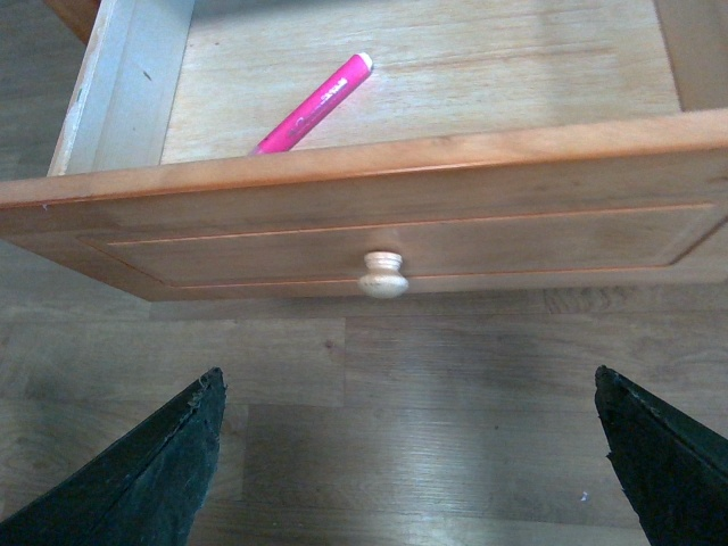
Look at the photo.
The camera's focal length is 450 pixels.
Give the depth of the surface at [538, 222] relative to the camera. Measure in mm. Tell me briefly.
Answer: The surface at [538, 222] lies at roughly 191 millimeters from the camera.
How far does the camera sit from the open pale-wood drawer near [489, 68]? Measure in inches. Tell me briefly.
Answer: In camera coordinates, the open pale-wood drawer near [489, 68] has a depth of 11.7 inches.
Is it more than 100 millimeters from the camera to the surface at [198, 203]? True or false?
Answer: True.
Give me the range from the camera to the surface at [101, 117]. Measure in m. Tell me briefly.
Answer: In this image, the depth of the surface at [101, 117] is roughly 0.267 meters.
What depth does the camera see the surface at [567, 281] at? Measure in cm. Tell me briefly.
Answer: The z-distance from the camera to the surface at [567, 281] is 25.9 centimeters.
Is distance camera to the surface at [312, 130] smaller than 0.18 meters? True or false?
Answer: False.
